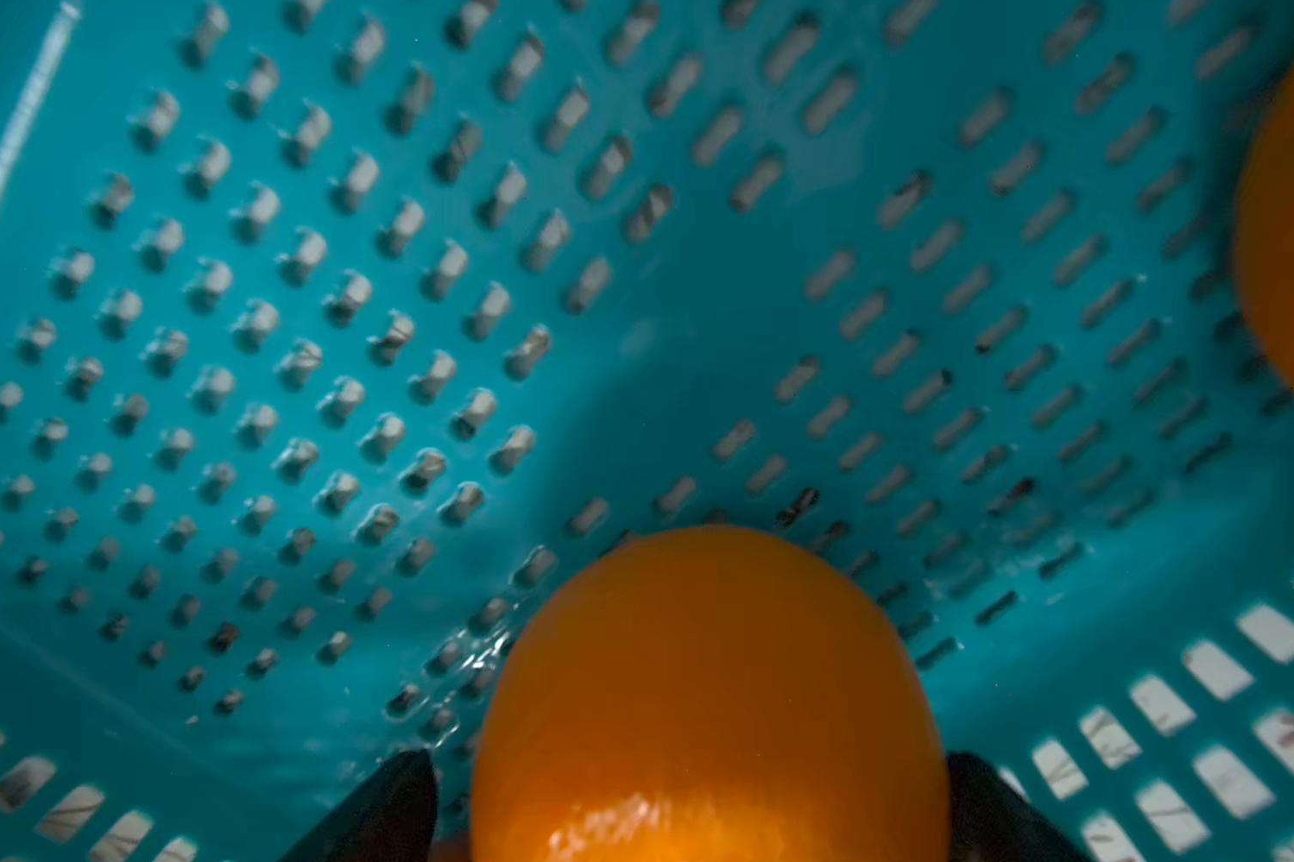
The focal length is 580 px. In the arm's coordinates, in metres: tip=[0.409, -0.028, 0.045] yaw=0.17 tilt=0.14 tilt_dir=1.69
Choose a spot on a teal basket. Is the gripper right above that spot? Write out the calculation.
Teal basket: at (337, 306)
Going straight down, the gripper lands at: (695, 787)
Error right in the image ≈ -0.061 m
Error up in the image ≈ 0.069 m
Image right, in the arm's axes = (cos(yaw), sin(yaw)) = (cos(0.17), sin(0.17)) = (0.986, 0.169)
Image up, in the arm's axes = (-sin(yaw), cos(yaw)) = (-0.169, 0.986)
Move = error right × image right + error up × image up = -0.061 × (0.986, 0.169) + 0.069 × (-0.169, 0.986) = (-0.072, 0.058) m
Goal = tip + move = (0.409, -0.028) + (-0.072, 0.058) = (0.337, 0.030) m
Length of the move = √((-0.072)² + 0.058²) = 0.092 m
Lined up (within 0.02 m)? 0.092 ≥ 0.02, so no
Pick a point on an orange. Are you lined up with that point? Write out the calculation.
Orange: at (709, 665)
Going straight down, the gripper lands at: (695, 787)
Error right in the image ≈ 0.001 m
Error up in the image ≈ 0.029 m
Image right, in the arm's axes = (cos(yaw), sin(yaw)) = (cos(0.17), sin(0.17)) = (0.986, 0.169)
Image up, in the arm's axes = (-sin(yaw), cos(yaw)) = (-0.169, 0.986)
Move = error right × image right + error up × image up = 0.001 × (0.986, 0.169) + 0.029 × (-0.169, 0.986) = (-0.004, 0.029) m
Goal = tip + move = (0.409, -0.028) + (-0.004, 0.029) = (0.405, 0.001) m
Length of the move = √((-0.004)² + 0.029²) = 0.029 m
Lined up (within 0.02 m)? 0.029 ≥ 0.02, so no
